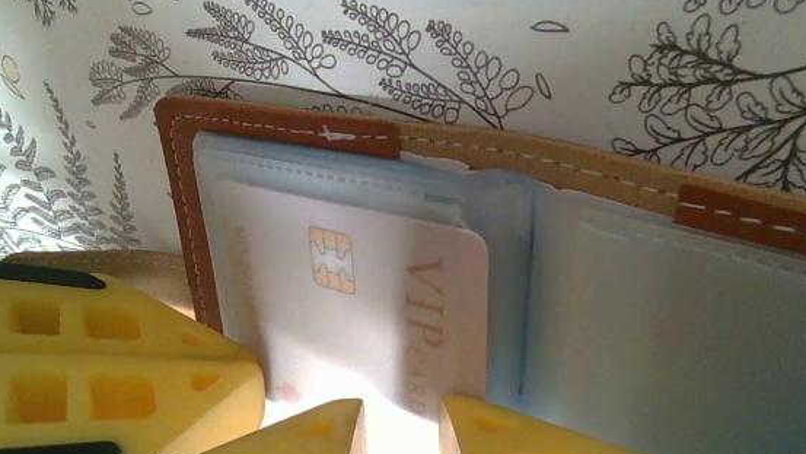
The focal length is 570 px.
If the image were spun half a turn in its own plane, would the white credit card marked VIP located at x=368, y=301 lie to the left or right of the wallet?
right
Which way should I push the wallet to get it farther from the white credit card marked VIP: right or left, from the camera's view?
right
